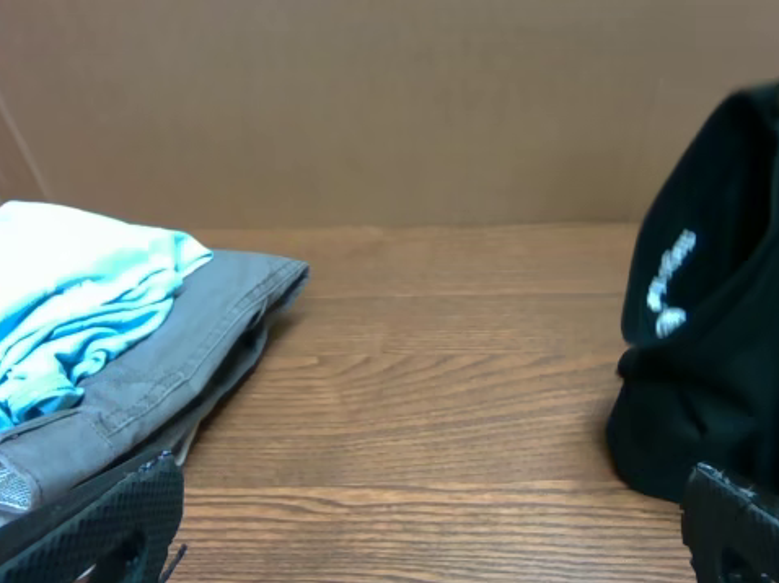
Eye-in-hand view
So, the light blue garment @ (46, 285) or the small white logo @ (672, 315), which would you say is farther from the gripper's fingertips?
the light blue garment
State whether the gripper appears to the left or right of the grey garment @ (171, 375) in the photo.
right
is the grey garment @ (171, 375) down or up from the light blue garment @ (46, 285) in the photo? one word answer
down
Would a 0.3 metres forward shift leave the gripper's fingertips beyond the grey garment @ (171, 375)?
yes
